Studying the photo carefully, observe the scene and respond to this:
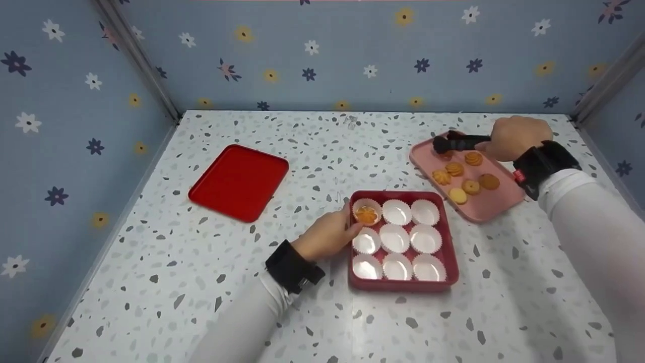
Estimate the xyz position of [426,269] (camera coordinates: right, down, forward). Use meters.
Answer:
(0.175, 0.153, 0.479)

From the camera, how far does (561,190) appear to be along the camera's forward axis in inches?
13.81

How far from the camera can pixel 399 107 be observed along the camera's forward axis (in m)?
0.770

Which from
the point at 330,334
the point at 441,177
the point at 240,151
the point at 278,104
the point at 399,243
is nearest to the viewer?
the point at 330,334

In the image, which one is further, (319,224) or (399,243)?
(399,243)

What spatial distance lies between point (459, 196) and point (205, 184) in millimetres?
586

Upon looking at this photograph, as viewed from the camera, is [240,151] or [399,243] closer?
[399,243]

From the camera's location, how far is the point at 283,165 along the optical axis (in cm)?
67.0

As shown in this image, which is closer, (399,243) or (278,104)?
(399,243)

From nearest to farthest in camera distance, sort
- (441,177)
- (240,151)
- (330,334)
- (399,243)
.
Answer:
(330,334), (399,243), (441,177), (240,151)

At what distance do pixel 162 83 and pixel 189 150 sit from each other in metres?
0.222

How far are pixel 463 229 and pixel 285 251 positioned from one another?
14.70 inches

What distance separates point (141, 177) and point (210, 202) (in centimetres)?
26.5

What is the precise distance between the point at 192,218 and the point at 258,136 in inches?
10.76

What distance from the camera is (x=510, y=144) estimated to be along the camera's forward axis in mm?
441

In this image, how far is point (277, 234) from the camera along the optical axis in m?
0.557

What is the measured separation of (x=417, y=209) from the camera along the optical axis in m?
0.587

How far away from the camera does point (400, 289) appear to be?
1.561 ft

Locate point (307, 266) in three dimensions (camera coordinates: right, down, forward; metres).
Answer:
(-0.036, 0.128, 0.416)

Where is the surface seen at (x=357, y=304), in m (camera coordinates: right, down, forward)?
(0.049, 0.213, 0.475)

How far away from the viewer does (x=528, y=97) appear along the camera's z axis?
0.742m

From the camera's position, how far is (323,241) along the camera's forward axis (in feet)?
1.405

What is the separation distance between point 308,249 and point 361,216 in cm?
18.2
